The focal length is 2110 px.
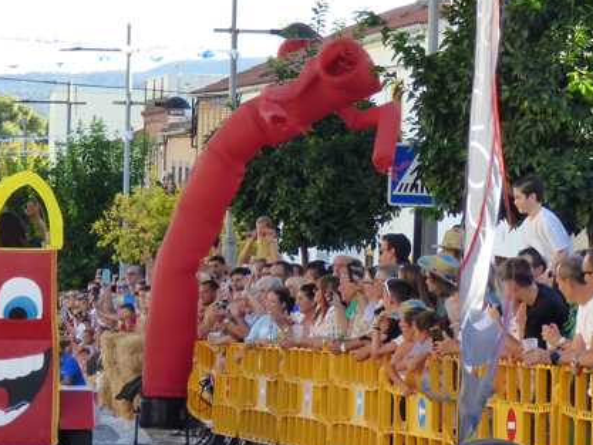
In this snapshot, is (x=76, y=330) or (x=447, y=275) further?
(x=76, y=330)

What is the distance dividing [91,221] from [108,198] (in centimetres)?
132

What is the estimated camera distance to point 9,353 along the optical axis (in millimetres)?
17101

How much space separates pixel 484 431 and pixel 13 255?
560 centimetres

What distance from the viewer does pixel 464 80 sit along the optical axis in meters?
18.3

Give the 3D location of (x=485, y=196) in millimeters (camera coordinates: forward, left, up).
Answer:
(10205, -908, 122)

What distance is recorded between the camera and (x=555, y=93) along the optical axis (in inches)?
671

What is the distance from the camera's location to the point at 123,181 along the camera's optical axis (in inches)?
2715

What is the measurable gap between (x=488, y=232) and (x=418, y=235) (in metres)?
16.5

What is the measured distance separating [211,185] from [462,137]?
3820 mm

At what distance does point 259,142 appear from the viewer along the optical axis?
21.3 meters

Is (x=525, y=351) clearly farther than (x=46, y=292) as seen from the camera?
No

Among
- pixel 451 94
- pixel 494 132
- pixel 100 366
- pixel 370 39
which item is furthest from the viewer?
pixel 370 39

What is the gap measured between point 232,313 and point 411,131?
252 cm

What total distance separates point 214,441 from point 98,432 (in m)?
3.44

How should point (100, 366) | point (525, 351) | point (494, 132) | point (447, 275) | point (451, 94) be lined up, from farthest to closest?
point (100, 366)
point (451, 94)
point (447, 275)
point (525, 351)
point (494, 132)

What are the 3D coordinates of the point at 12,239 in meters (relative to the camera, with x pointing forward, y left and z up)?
(18.35, 2.48, -0.15)

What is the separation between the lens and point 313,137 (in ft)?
107

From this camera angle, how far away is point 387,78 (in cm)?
2084

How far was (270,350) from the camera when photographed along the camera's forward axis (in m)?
18.4

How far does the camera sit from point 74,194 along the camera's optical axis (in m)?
68.7

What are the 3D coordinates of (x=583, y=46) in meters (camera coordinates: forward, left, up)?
(16.93, -2.28, 1.40)
